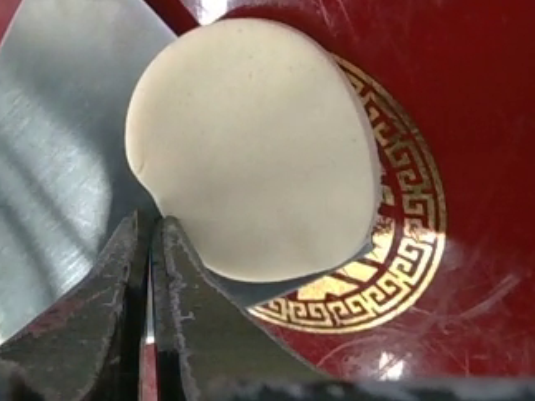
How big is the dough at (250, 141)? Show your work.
Physical size ≈ 5.4 cm
Edges: (183, 37), (332, 269)
Apparent size = √((332 − 183)² + (269 − 37)²) = 276 px
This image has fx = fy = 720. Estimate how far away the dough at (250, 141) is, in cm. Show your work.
Depth = focal length × physical size / apparent size = 720 × 5.4 / 276 = 14.1 cm
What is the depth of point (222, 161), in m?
0.14
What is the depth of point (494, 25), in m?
0.12
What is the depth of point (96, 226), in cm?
16.7
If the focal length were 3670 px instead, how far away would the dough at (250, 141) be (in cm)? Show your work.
Depth = focal length × physical size / apparent size = 3670 × 5.4 / 276 = 71.8 cm
